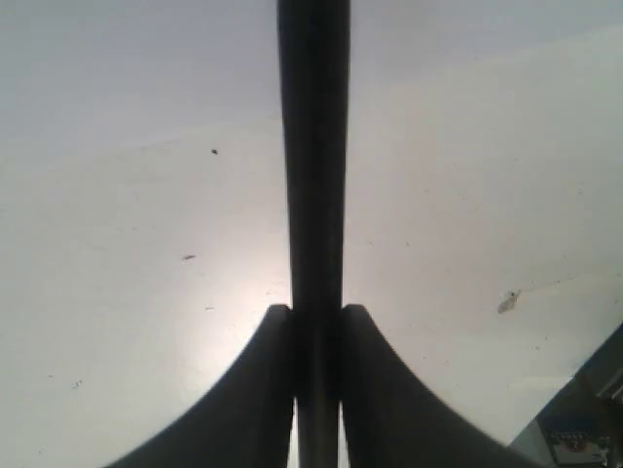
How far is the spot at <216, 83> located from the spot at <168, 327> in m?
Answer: 0.144 meters
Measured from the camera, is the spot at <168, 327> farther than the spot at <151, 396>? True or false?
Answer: false
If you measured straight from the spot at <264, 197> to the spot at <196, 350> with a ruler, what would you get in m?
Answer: 0.124 meters
